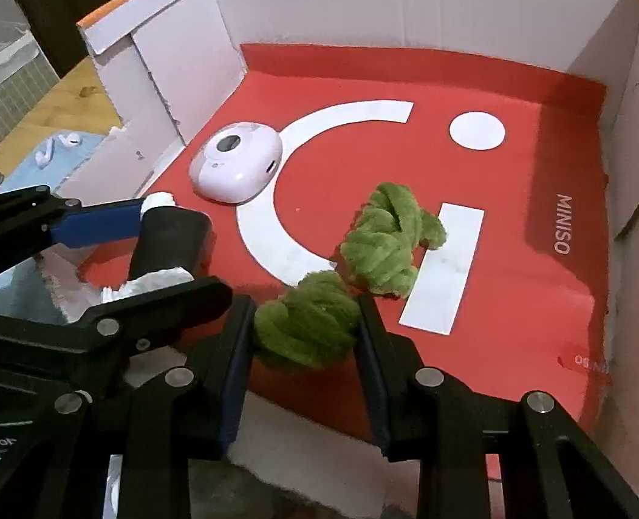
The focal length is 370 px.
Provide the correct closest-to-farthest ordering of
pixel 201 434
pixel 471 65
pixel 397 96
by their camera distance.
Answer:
pixel 201 434, pixel 471 65, pixel 397 96

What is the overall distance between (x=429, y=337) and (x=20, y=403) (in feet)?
0.444

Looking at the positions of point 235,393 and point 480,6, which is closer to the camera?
point 235,393

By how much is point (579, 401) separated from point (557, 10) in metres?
0.184

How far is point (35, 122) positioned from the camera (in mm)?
371

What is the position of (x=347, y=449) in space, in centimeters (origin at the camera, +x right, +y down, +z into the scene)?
(1.0, 6.7, 11.9)

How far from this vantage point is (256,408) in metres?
0.133

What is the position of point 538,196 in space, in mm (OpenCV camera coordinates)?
(106, -27, 157)

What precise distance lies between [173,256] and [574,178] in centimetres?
19.2

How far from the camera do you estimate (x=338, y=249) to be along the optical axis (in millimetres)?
168

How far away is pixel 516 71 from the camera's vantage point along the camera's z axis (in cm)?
17.8

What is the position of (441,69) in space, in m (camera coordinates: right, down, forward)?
(0.077, -0.114, 0.201)

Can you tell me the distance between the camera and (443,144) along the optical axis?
0.190m

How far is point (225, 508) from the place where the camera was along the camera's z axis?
0.383 feet

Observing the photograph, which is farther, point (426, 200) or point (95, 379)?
point (426, 200)

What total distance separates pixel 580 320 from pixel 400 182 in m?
0.109

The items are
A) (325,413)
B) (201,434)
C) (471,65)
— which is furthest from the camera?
(471,65)

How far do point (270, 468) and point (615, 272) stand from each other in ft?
0.527

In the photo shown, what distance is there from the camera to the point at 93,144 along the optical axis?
274 millimetres

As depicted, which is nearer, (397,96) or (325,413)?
(325,413)

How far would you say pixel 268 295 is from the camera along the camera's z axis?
16.0cm

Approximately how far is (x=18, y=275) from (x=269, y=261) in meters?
0.200

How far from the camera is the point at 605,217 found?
14.1 centimetres
